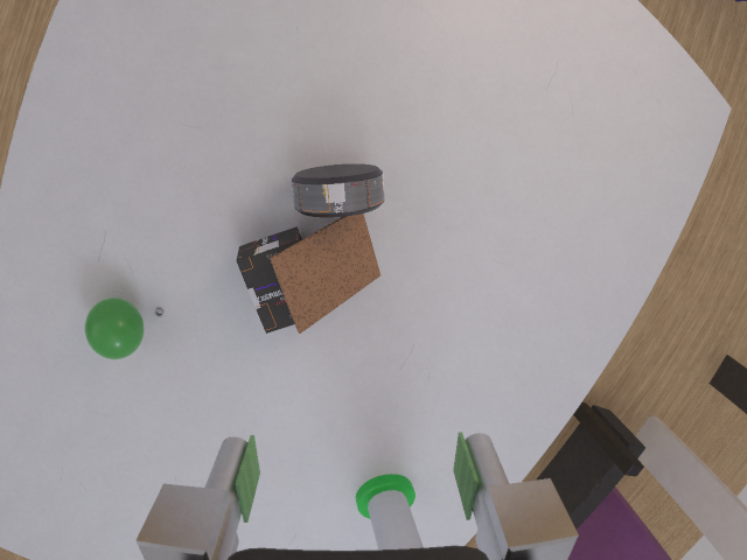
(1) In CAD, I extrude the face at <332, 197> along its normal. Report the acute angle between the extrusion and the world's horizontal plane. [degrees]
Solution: 75
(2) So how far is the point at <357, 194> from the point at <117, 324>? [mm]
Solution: 269
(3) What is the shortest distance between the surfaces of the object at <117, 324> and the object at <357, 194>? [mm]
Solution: 201
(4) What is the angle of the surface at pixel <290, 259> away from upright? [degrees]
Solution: 55
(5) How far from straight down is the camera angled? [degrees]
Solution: 25
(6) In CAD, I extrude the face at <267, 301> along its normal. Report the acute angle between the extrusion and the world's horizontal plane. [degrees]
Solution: 90
